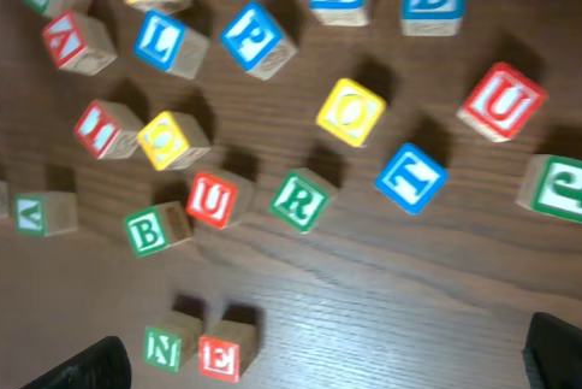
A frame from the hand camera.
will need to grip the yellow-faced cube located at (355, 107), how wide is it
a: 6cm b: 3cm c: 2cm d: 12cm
b
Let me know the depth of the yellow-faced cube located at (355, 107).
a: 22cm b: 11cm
a
